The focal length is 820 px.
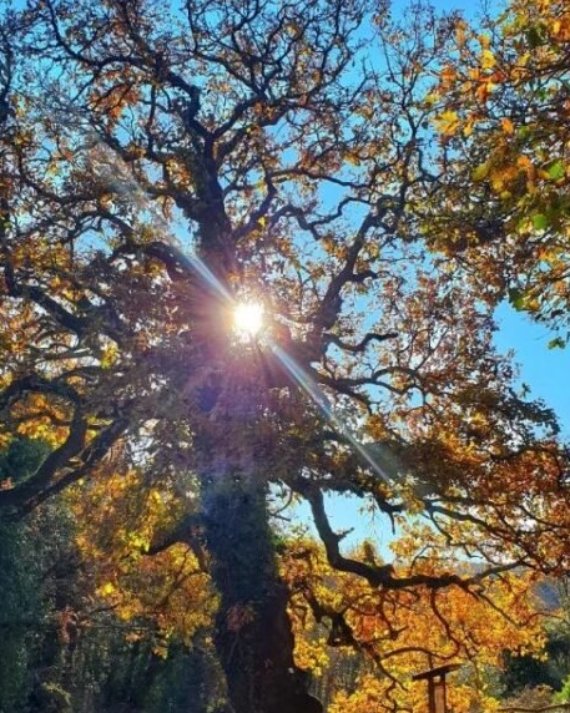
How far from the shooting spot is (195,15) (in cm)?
1381

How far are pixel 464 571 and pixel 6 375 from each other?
32.3ft

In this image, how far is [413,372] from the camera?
14642 mm

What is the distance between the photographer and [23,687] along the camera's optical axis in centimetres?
2417

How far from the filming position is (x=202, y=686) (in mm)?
36190

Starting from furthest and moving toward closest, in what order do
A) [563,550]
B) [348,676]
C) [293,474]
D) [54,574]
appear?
[348,676], [54,574], [563,550], [293,474]

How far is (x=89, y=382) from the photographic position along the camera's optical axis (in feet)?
43.6

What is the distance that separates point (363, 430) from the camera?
1359 cm

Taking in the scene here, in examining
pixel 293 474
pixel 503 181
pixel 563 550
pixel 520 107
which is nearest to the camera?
pixel 503 181

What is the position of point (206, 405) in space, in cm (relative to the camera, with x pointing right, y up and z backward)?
(-110, -69, -1142)

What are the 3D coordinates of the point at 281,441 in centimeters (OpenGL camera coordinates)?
(-6, -117, -1116)

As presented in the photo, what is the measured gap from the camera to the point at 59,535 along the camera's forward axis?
91.3 ft

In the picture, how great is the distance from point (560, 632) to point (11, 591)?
1155 inches

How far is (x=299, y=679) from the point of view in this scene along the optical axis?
12.8m

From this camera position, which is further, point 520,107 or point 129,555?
point 129,555

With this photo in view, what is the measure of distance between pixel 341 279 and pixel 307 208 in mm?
1671

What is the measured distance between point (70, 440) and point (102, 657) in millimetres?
21428

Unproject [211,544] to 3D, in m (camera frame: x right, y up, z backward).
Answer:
(-1.20, -3.05, -13.13)

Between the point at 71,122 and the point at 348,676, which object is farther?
the point at 348,676

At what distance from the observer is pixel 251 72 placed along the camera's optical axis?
1411 centimetres

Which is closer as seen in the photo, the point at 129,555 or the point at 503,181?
the point at 503,181

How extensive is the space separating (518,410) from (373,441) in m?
2.34

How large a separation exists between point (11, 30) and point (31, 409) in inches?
243
